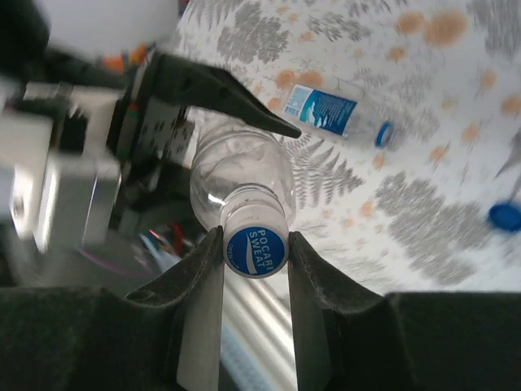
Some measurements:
If the bottle cap seen at [256, 226] were moved slightly leftward in the frame, would it get farther from the blue cap seen at [505, 213] in the image?
A) no
B) yes
B
If a scanner read the photo column by column starting from the right, which would it reach first: the bottle cap seen at [256, 226] or the blue cap seen at [505, 213]?
A) the bottle cap
B) the blue cap
B
Making a collage where they overlap and the real depth order is kept, which of the bottle cap seen at [256, 226] or the blue cap seen at [505, 213] goes behind?
A) the bottle cap
B) the blue cap
B
